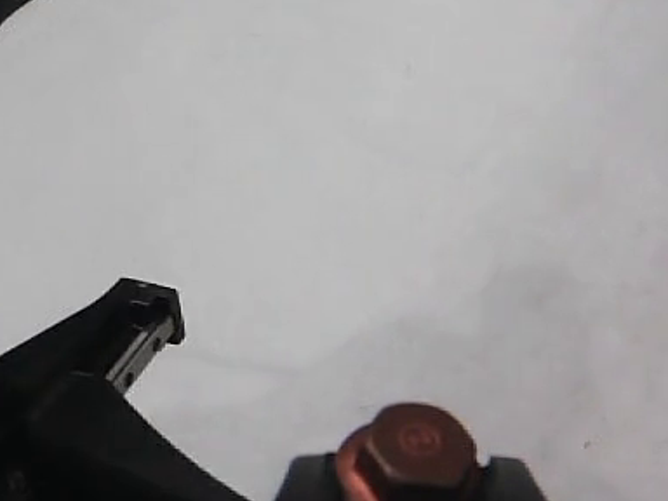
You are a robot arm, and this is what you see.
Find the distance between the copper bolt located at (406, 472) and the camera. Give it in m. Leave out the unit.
0.101
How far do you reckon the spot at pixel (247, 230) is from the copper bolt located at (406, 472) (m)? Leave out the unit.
0.328
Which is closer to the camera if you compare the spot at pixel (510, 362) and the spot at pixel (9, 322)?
spot at pixel (510, 362)
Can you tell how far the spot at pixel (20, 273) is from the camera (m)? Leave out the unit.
0.473
